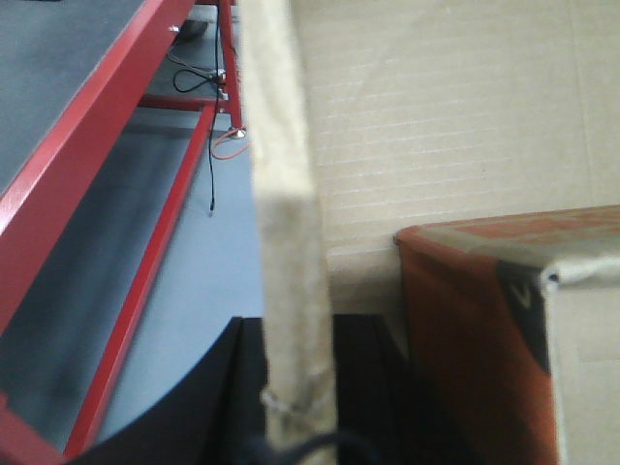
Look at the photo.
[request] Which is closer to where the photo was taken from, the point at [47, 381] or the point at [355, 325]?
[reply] The point at [355, 325]
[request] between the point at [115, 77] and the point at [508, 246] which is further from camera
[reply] The point at [115, 77]
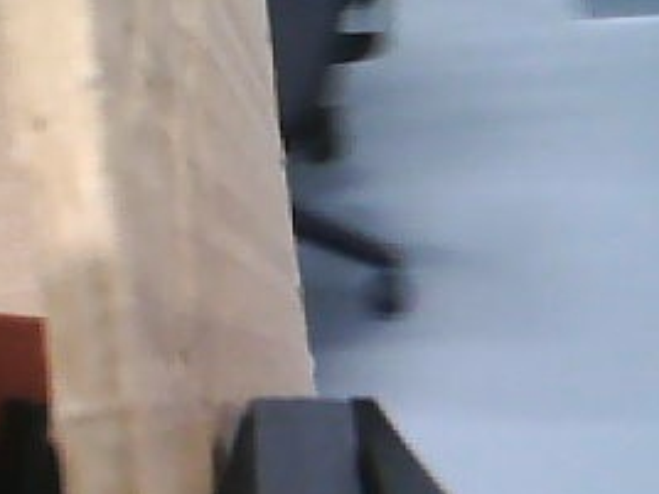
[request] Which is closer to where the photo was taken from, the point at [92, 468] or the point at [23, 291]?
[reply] The point at [92, 468]
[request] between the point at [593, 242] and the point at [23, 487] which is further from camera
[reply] The point at [593, 242]
